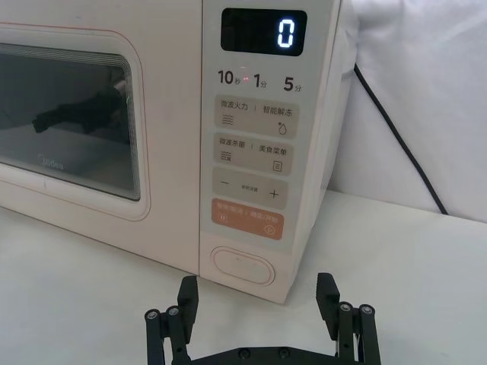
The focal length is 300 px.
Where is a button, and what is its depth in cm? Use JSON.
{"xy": [249, 268], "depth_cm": 25.0}
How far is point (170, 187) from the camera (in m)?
0.249
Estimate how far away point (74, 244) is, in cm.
33.1
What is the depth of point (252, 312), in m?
0.261
